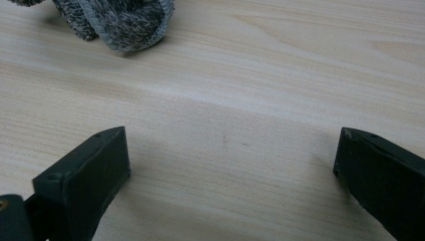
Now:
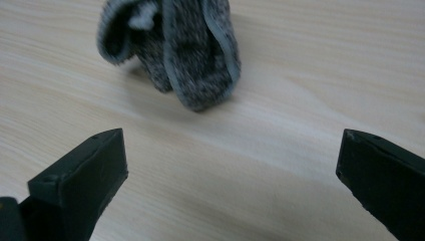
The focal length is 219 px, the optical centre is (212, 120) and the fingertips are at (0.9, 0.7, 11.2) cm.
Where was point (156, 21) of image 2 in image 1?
out of view
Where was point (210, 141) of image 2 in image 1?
[148, 87]
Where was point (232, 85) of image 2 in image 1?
[165, 20]
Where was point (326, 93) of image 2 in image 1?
[275, 28]
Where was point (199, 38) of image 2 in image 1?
out of view
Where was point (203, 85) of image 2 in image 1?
[128, 17]
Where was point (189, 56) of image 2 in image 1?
out of view
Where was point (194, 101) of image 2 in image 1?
[120, 39]
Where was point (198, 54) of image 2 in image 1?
out of view
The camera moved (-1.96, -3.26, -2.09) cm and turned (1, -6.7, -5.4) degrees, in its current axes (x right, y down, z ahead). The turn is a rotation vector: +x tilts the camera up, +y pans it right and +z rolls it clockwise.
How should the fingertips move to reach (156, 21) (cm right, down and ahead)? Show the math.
Same point in image 1: out of view, so can't triangulate
Depth by eye ~ 12.0 cm
Right of the camera = (x - centre x) * depth / focal length = (156 - 212) * 12.0 / 219 = -3.1 cm
Down from the camera = (y - centre y) * depth / focal length = (21 - 120) * 12.0 / 219 = -5.4 cm
Offset = (right, down, depth) - fingertips = (-3.1, -5.4, 12.0) - (0.9, 0.7, 11.2) = (-4.0, -6.1, 0.8) cm
Between the fingers? no
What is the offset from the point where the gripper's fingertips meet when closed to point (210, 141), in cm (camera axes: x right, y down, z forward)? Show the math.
Same point in image 1: (148, 87)
Lens distortion: small
With the camera's turn undone = (148, 87) rotated by (-1, 6.7, 5.4) degrees = (178, 87)
Parallax in y = 87 - 141 = -54 px
Pixels from centre = 87 - 120 = -33 px
Depth = (focal length * move down - pixels from centre * move ahead) / parallax = (219 * (-3.26) - (-33) * (-2.09)) / (-54) = (-713.94 - 68.97) / (-54) = -782.91 / (-54) = 14.5 cm
Right of the camera = (x - centre x) * depth / focal length = (210 - 212) * 14.5 / 219 = -0.1 cm
Down from the camera = (y - centre y) * depth / focal length = (141 - 120) * 14.5 / 219 = 1.4 cm
Offset = (right, down, depth) - fingertips = (-0.1, 1.4, 14.5) - (0.9, 0.7, 11.2) = (-1.0, 0.7, 3.3) cm
Between the fingers? no
